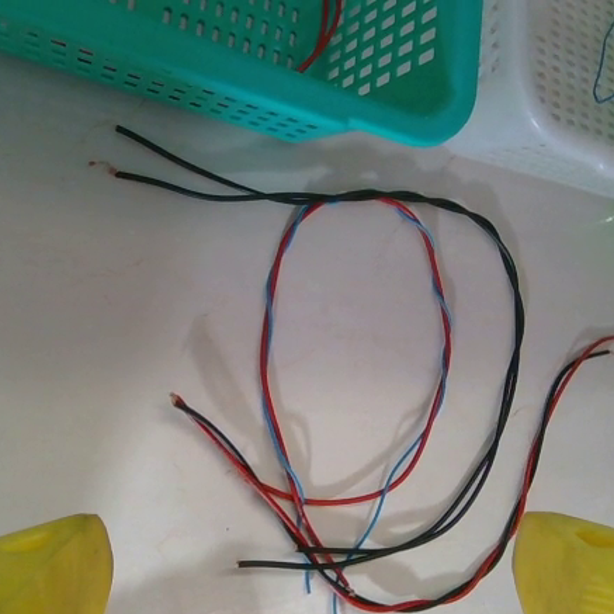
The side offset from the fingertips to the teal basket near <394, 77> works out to 41 millimetres to the right.
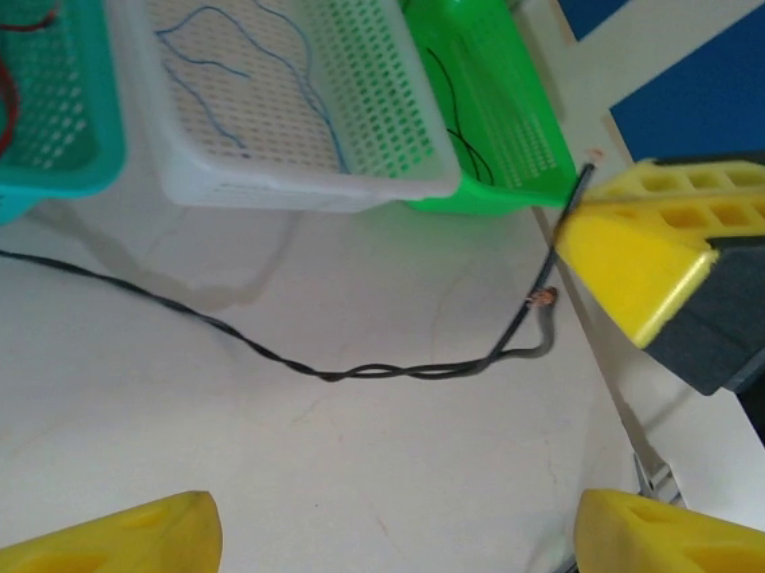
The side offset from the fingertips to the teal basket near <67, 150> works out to 178 millimetres to the left.
